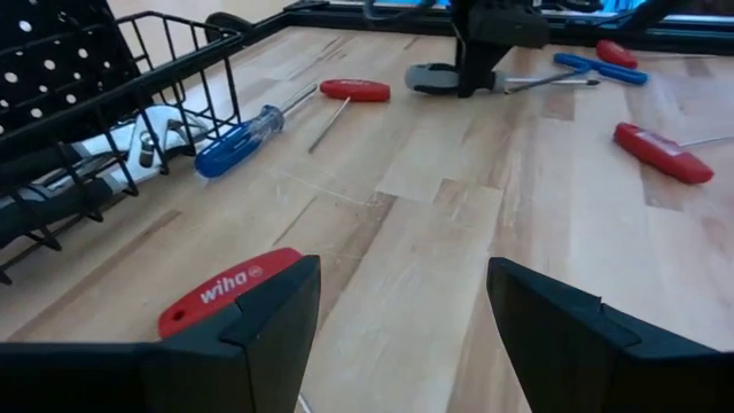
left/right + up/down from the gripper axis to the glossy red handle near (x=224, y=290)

left 8.7 centimeters, down 5.1 centimeters

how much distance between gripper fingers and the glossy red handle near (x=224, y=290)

12.4 centimeters

